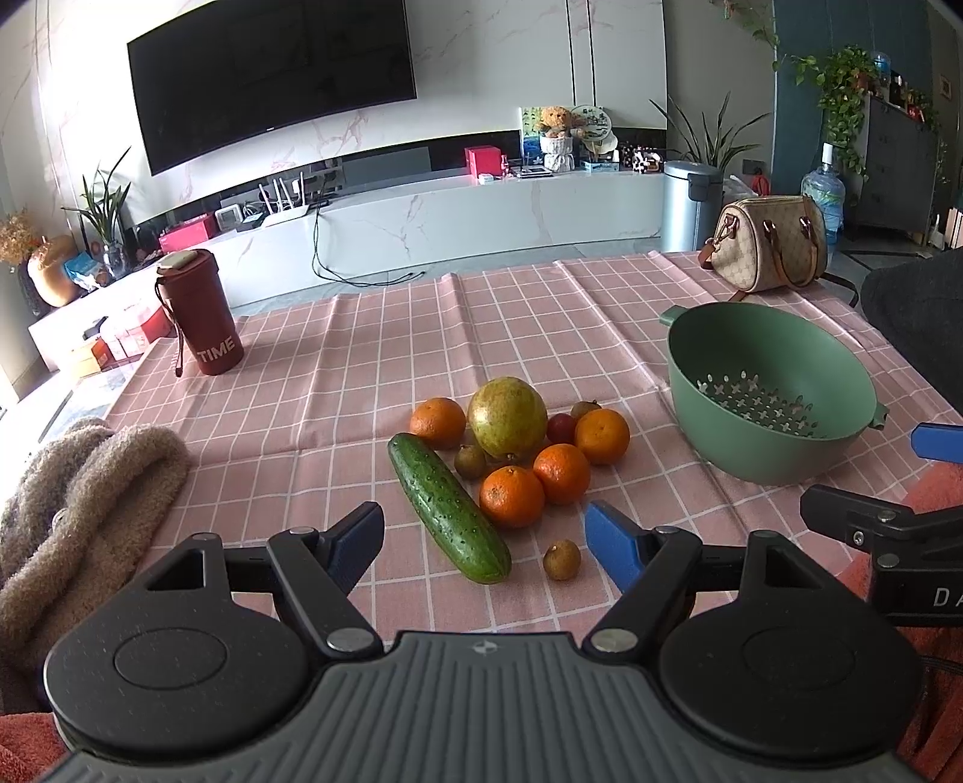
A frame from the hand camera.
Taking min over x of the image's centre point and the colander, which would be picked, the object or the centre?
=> the centre
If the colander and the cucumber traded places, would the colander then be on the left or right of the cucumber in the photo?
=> left
